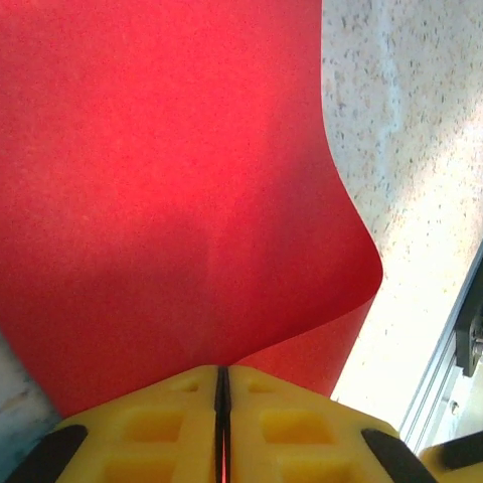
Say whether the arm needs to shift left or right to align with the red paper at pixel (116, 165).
left
